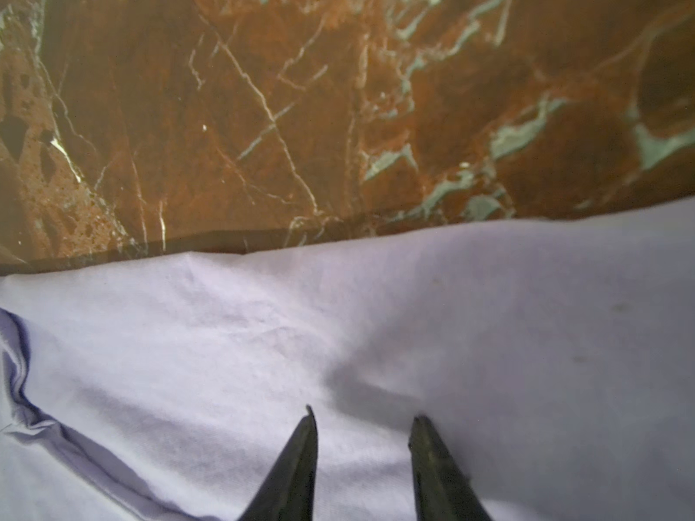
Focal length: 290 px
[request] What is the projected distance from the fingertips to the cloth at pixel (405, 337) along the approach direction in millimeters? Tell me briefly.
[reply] About 9 millimeters, forward only.
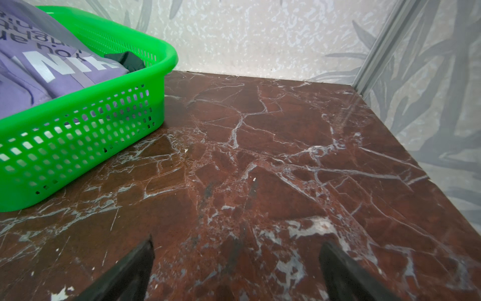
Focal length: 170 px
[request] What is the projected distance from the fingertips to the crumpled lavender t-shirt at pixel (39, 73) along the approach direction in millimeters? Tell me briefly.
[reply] About 133 millimeters, forward only.
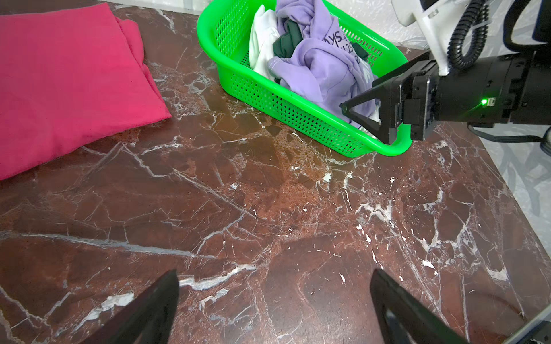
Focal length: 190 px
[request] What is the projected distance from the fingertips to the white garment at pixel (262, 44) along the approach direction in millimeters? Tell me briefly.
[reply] About 325 millimeters, forward only.
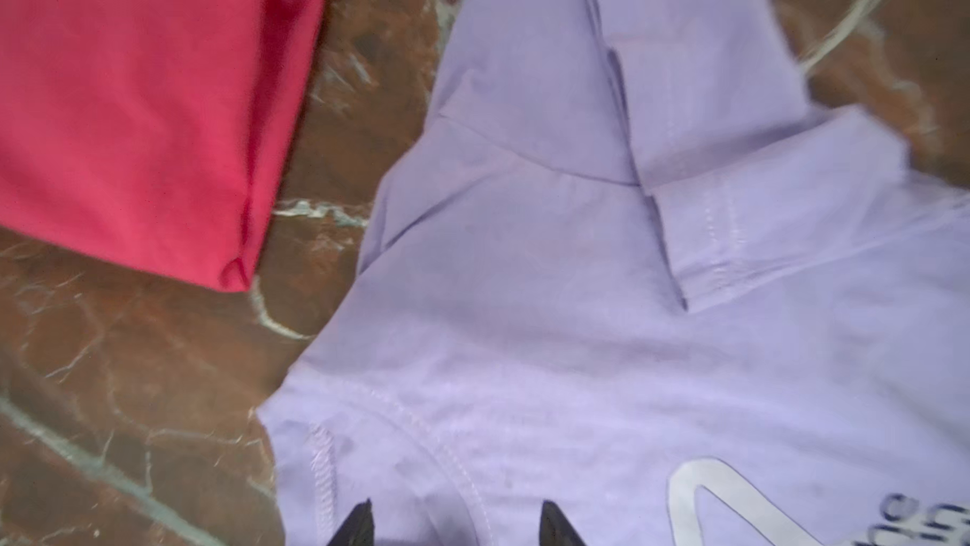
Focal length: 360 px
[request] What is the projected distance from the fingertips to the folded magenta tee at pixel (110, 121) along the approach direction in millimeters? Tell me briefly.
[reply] About 63 millimeters, forward only.
